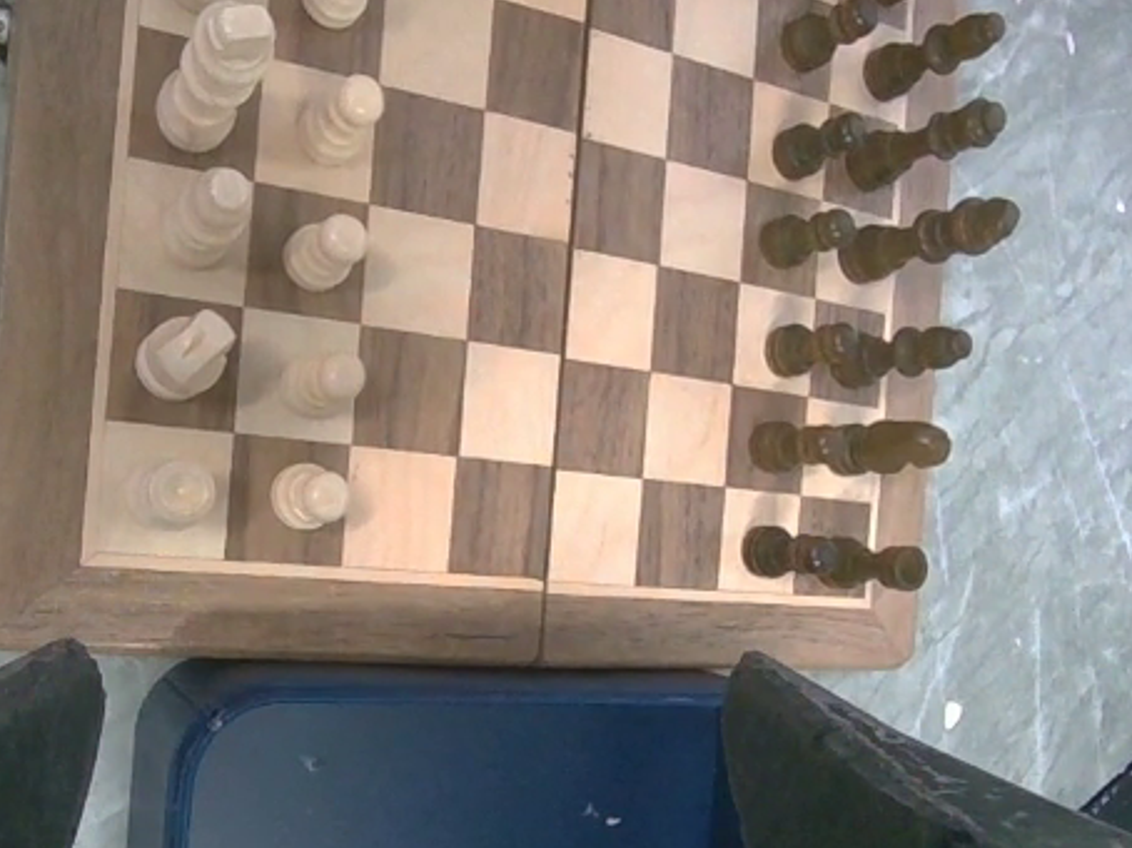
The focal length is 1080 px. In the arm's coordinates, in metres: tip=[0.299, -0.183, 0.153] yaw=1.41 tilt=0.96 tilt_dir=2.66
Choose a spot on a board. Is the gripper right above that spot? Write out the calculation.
Board: at (559, 303)
Where the gripper would land: (218, 606)
Offset right in the picture ≈ 0.092 m
Offset up in the picture ≈ 0.082 m
Picture right, in the arm's axes = (cos(yaw), sin(yaw)) = (cos(1.41), sin(1.41)) = (0.160, 0.987)
Picture up, in the arm's axes = (-sin(yaw), cos(yaw)) = (-0.987, 0.160)
Move = offset right × picture right + offset up × picture up = 0.092 × (0.160, 0.987) + 0.082 × (-0.987, 0.160) = (-0.066, 0.104) m
New position = tip + move = (0.299, -0.183) + (-0.066, 0.104) = (0.233, -0.079) m
Distance to move = √((-0.066)² + 0.104²) = 0.123 m
Lined up (within 0.02 m)? 0.123 ≥ 0.02, so no
